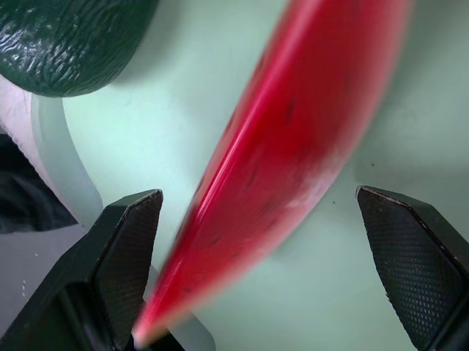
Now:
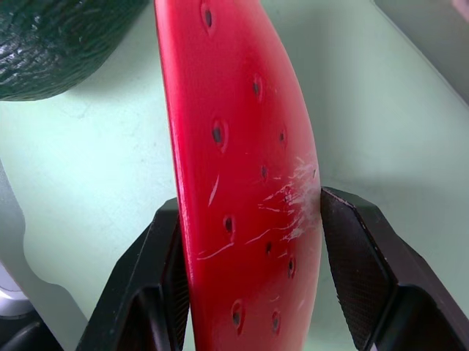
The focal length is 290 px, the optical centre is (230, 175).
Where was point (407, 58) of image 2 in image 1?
out of view
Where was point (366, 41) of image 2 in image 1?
out of view
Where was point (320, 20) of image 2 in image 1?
out of view
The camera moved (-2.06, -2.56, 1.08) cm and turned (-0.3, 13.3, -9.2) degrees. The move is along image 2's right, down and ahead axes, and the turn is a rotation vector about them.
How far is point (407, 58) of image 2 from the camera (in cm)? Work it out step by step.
Match in image 1: out of view, so can't triangulate
Estimated depth ≈ 11.0 cm
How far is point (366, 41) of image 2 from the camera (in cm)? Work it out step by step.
Match in image 1: out of view, so can't triangulate
Estimated depth ≈ 11.3 cm
